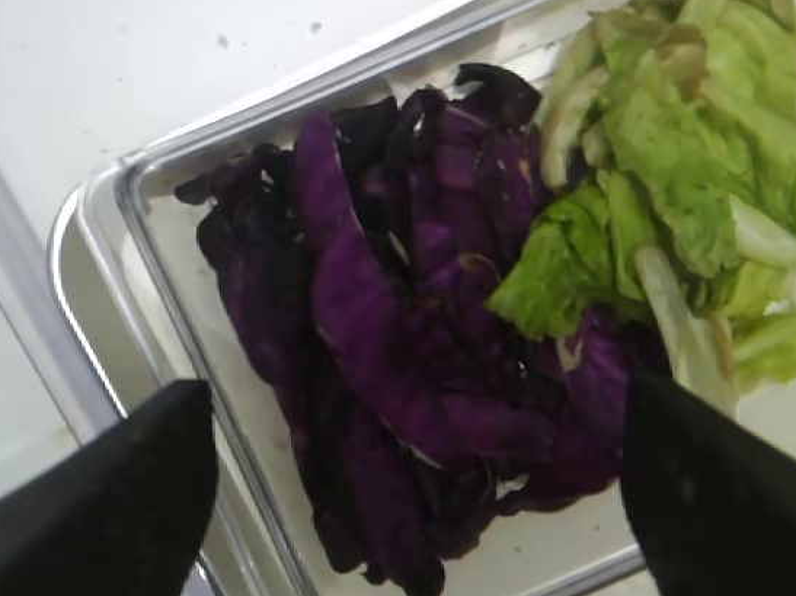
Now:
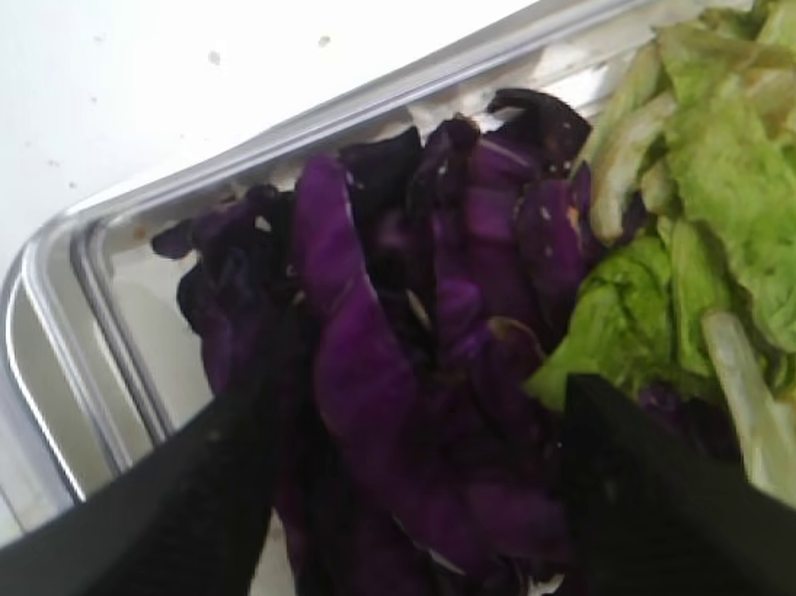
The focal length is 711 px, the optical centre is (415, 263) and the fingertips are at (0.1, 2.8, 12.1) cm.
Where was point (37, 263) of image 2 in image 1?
[86, 202]
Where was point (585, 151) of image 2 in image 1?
[536, 116]
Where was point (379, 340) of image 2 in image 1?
[364, 265]
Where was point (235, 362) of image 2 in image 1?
[246, 291]
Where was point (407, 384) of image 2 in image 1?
[389, 302]
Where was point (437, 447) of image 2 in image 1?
[415, 358]
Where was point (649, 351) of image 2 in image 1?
[590, 278]
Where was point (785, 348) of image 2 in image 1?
[702, 274]
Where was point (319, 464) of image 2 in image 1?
[317, 375]
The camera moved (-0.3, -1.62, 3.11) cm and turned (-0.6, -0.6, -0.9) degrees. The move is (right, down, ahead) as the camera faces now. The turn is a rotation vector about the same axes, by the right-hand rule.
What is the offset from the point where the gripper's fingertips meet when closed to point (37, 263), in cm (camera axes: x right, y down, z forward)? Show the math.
Same point in image 1: (86, 202)
Lens distortion: small
With the camera's turn undone = (86, 202) rotated by (0.6, 0.6, 0.9) degrees = (96, 190)
Shift in y = 190 − 263 = -73 px
Pixels from centre = 190 − 263 = -73 px
Depth = (focal length × move down − pixels from centre × move ahead) / shift = (711 × (-1.62) − (-73) × 3.11) / (-73) = (-1151.82 − (-227.03)) / (-73) = -924.79 / (-73) = 12.7 cm
Right of the camera = (x − centre x) × depth / focal length = (37 − 415) × 12.7 / 711 = -6.8 cm
Down from the camera = (y − centre y) × depth / focal length = (263 − 263) × 12.7 / 711 = 0.0 cm
Offset = (right, down, depth) − fingertips = (-6.8, 0.0, 12.7) − (0.1, 2.8, 12.1) = (-6.9, -2.8, 0.6) cm
Between the fingers? no
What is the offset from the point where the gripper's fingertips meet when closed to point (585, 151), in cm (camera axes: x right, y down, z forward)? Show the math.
Same point in image 1: (536, 116)
Lens distortion: small
With the camera's turn undone = (536, 116) rotated by (0.6, 0.6, 0.9) degrees = (546, 110)
Shift in y = 110 − 151 = -41 px
Pixels from centre = 110 − 263 = -153 px
Depth = (focal length × move down − pixels from centre × move ahead) / shift = (711 × (-1.62) − (-153) × 3.11) / (-41) = (-1151.82 − (-475.83)) / (-41) = -675.99 / (-41) = 16.5 cm
Right of the camera = (x − centre x) × depth / focal length = (585 − 415) × 16.5 / 711 = 3.9 cm
Down from the camera = (y − centre y) × depth / focal length = (151 − 263) × 16.5 / 711 = -2.6 cm
Offset = (right, down, depth) − fingertips = (3.9, -2.6, 16.5) − (0.1, 2.8, 12.1) = (3.8, -5.4, 4.4) cm
Between the fingers? no
